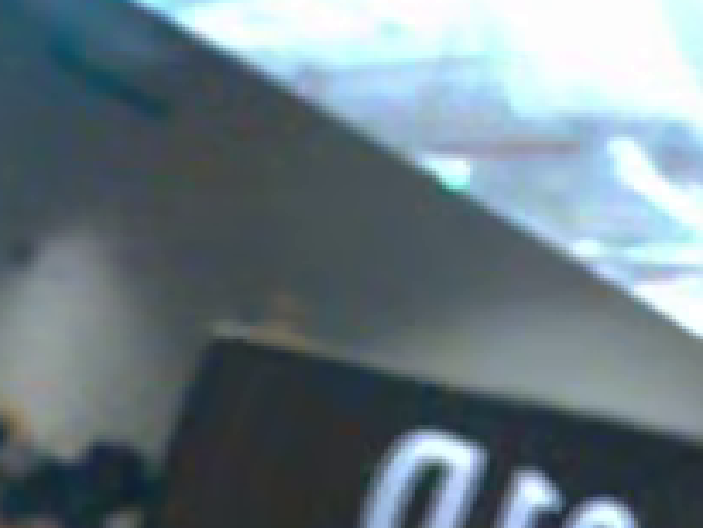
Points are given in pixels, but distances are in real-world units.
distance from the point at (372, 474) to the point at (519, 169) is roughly 7.3 inches
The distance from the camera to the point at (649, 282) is 27.6 inches.
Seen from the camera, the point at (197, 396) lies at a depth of 20.5 inches.
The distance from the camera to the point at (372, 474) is 23.1 inches.
